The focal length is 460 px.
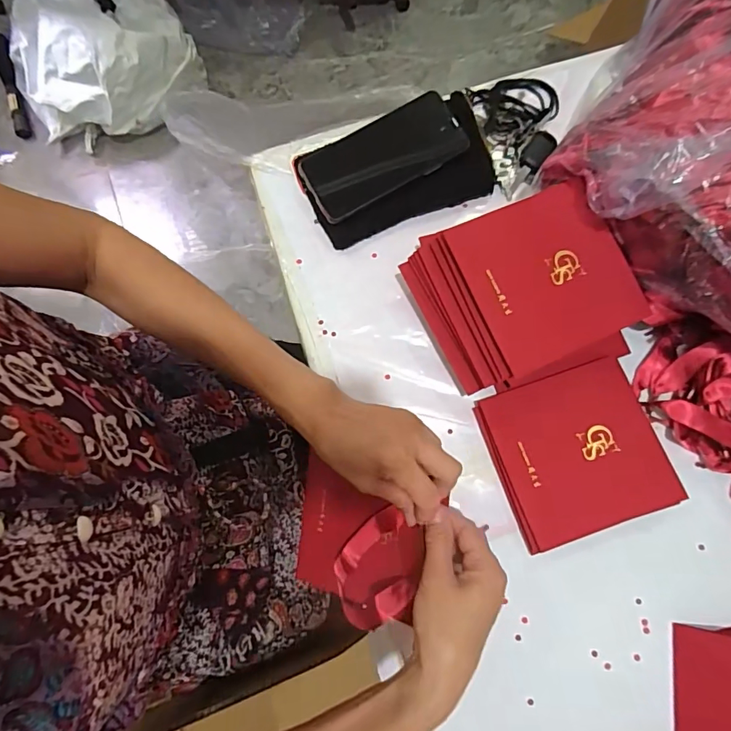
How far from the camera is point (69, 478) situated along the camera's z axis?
22.6cm

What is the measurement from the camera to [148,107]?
1337 mm

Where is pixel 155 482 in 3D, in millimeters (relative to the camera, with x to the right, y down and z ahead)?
(-135, 75, 294)

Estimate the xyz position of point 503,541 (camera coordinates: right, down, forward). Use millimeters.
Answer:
(127, 161, 419)

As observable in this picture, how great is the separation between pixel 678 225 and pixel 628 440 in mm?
188

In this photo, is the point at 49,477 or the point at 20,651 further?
the point at 49,477

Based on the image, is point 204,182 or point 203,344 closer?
point 203,344

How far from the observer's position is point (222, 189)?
1.437m

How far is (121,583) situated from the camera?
0.797ft

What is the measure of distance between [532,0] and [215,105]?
1.414 meters

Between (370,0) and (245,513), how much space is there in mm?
1633

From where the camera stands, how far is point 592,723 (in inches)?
15.40

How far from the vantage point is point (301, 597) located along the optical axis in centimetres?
50.4

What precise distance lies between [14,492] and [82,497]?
0.035 m

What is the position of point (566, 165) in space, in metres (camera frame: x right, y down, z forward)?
(0.175, -0.174, 0.398)

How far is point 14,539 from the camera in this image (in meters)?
0.199

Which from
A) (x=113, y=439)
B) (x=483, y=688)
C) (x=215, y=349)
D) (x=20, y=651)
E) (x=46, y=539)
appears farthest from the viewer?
(x=483, y=688)

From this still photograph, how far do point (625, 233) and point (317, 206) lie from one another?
0.292 metres

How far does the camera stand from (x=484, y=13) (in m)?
1.483

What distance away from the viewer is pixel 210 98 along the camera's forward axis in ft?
1.878

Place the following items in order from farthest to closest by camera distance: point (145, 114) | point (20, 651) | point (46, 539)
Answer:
point (145, 114) > point (46, 539) > point (20, 651)

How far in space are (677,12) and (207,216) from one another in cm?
128.2

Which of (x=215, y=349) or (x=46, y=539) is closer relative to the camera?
(x=46, y=539)
